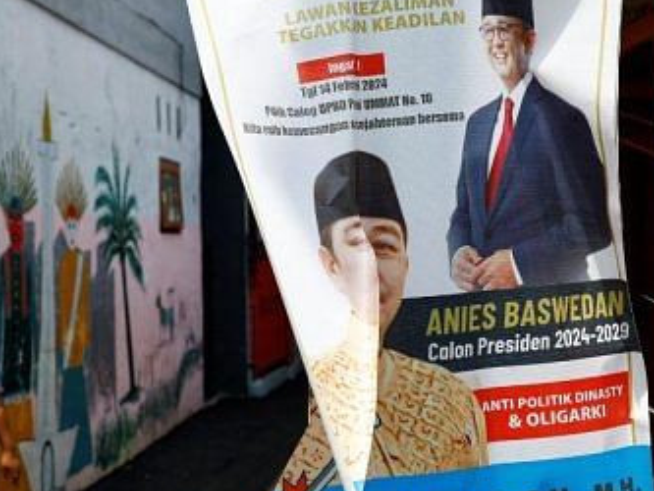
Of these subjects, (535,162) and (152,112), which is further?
(152,112)

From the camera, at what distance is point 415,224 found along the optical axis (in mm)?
2626

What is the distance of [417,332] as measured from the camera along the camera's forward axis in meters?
2.61

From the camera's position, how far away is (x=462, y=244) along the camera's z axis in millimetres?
2626

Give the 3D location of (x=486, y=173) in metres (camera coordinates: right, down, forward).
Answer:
(0.31, -0.14, 2.65)

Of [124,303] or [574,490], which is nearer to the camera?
[574,490]

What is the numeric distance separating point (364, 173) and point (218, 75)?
13.8 inches

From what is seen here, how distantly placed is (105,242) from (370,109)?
27.3ft

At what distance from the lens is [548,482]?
104 inches

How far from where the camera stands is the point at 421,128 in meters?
2.64

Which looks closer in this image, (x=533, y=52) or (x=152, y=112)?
(x=533, y=52)

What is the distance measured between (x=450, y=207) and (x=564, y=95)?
319 millimetres

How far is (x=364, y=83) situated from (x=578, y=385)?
28.5 inches

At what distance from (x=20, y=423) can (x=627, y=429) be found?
6.55 m

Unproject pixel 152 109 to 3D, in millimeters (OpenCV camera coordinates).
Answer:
(-1612, -1258, 12481)

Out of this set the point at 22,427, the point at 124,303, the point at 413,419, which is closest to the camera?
the point at 413,419

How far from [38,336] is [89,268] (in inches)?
51.6

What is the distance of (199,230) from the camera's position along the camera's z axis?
1502cm

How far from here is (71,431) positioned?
9764mm

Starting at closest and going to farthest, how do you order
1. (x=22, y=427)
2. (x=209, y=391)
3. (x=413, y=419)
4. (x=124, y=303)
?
(x=413, y=419), (x=22, y=427), (x=124, y=303), (x=209, y=391)

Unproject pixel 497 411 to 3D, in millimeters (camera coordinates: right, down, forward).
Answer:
(329, 320, 2632)

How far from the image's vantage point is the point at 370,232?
2634 millimetres

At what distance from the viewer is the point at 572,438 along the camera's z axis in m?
2.64
